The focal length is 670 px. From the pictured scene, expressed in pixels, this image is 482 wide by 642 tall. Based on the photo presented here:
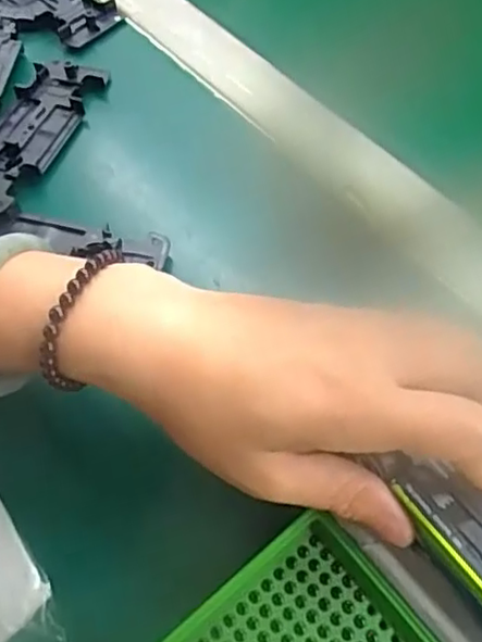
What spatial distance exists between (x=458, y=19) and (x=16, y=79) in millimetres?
465

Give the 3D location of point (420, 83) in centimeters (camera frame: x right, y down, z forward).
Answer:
(19.7, -26.1, 70.5)

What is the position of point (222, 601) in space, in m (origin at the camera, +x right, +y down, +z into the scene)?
(-0.007, 0.099, 0.255)

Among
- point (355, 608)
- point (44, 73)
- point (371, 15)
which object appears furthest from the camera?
point (371, 15)

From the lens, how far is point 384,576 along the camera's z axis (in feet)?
0.82

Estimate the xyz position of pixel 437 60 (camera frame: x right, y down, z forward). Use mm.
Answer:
(210, -278, 683)

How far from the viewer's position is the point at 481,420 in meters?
0.21

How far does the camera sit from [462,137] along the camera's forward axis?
2.480 ft

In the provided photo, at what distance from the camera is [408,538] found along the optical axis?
0.792ft

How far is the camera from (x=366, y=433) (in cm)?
21.9

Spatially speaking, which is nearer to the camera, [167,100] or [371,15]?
[167,100]

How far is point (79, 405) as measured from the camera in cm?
30.5

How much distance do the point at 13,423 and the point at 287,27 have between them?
0.51 m

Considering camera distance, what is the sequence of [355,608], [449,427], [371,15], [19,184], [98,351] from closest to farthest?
[449,427], [98,351], [355,608], [19,184], [371,15]

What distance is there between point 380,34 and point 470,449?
1.833 ft

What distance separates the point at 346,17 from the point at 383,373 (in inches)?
20.48

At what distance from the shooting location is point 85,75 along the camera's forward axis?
1.290ft

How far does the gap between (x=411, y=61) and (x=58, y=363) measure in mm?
584

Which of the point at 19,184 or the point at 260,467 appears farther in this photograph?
the point at 19,184

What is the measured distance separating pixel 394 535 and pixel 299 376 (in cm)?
6.7

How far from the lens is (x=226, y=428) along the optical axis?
228 millimetres

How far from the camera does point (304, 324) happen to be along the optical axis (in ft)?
0.78

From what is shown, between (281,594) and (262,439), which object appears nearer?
(262,439)
